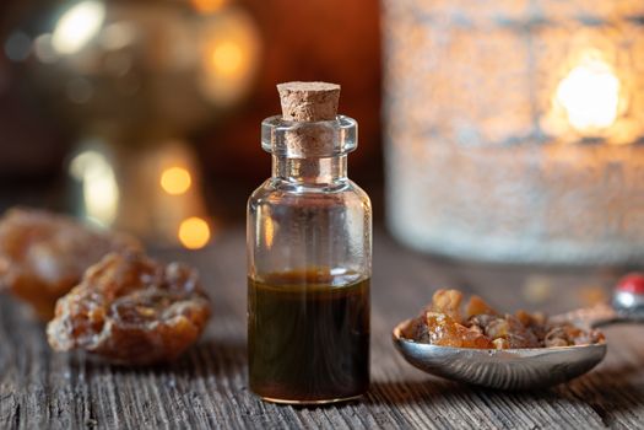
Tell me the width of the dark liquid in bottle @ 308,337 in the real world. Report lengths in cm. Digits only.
2.1
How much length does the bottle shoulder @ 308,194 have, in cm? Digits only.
2.1
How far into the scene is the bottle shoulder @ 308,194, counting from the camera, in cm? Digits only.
35.0
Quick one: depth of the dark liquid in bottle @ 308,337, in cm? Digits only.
34.8
